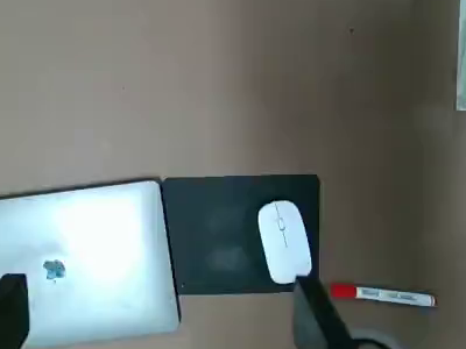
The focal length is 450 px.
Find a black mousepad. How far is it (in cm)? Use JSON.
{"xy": [211, 211], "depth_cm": 59.9}
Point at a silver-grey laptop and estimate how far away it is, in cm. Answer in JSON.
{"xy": [89, 248], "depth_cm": 59.7}
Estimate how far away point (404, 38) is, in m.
0.577
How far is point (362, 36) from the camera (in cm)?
57.7
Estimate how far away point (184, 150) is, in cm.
59.3
